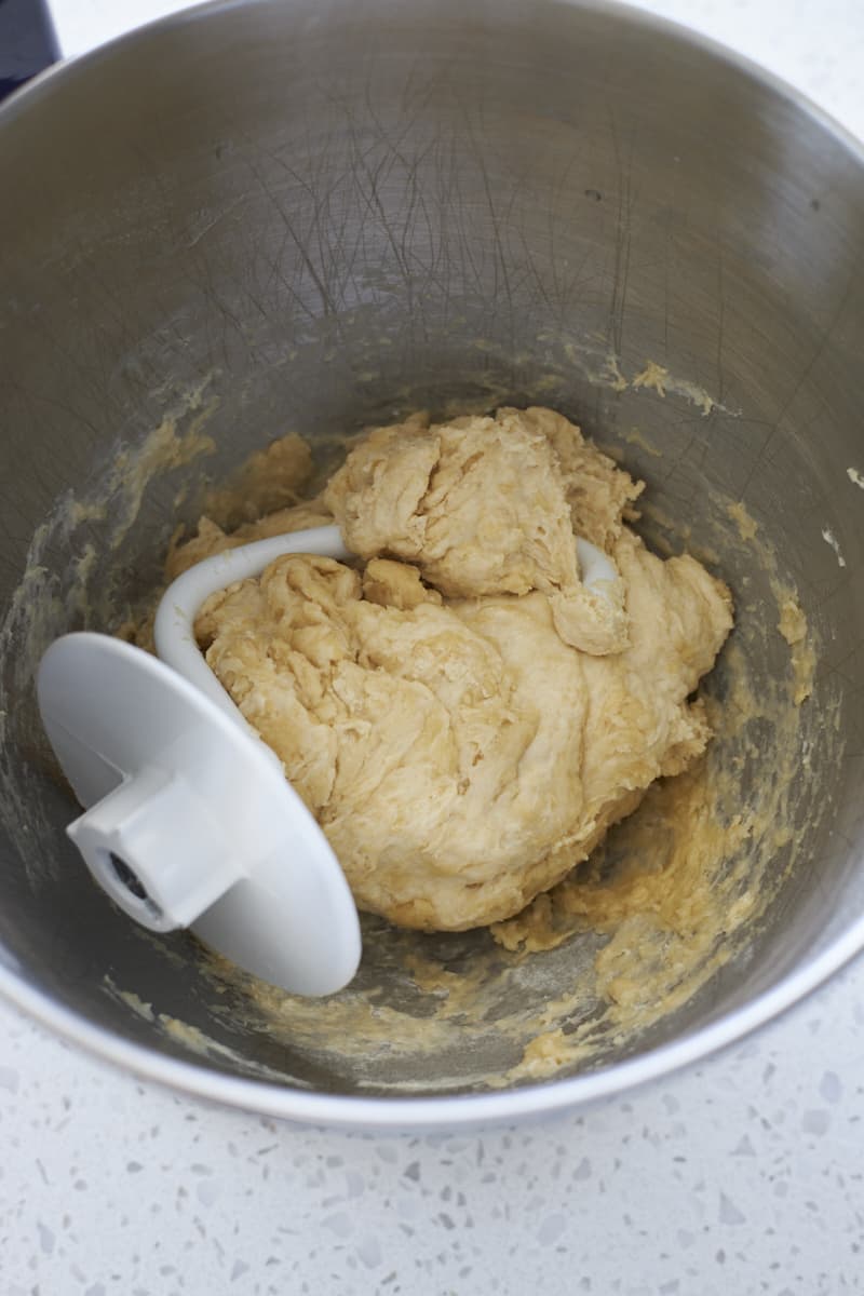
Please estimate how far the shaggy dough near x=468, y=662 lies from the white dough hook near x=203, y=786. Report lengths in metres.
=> approx. 0.088 metres
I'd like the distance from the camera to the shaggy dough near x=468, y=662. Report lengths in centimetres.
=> approx. 42.5 centimetres
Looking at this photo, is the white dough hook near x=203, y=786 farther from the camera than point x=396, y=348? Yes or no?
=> no
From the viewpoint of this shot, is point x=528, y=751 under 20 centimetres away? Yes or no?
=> no
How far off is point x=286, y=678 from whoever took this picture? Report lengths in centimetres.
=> approx. 41.5 centimetres
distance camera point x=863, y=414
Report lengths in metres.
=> approx. 0.392 metres
